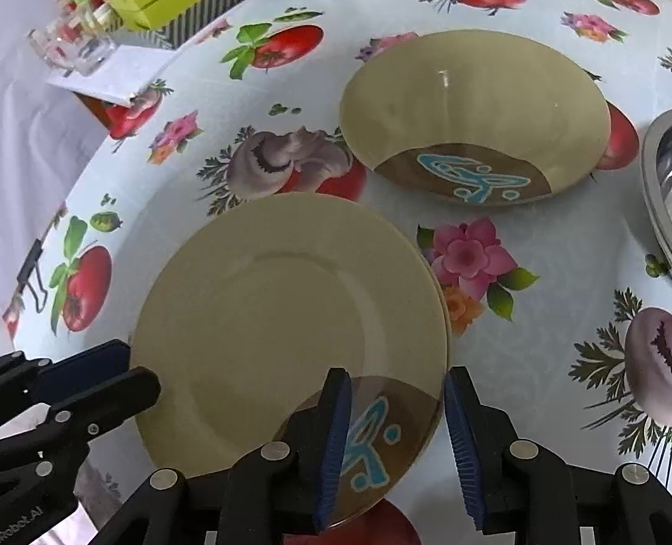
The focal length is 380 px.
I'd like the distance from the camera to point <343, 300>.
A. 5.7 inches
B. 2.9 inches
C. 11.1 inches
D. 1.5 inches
A
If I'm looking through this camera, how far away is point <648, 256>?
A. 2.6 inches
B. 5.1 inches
B
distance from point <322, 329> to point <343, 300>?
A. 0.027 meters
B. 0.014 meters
B
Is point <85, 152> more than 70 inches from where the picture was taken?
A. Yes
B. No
B
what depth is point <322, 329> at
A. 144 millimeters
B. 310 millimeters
A
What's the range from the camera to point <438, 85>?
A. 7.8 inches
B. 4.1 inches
A
